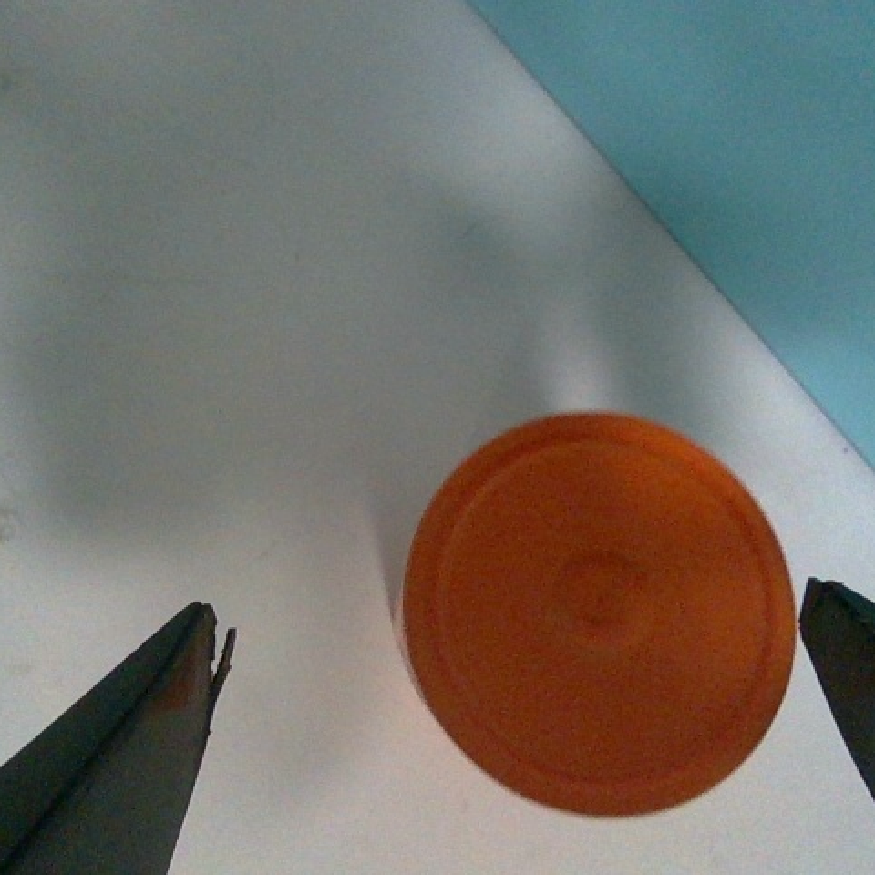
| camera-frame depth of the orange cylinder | 8.4 centimetres |
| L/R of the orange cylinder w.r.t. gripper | right |
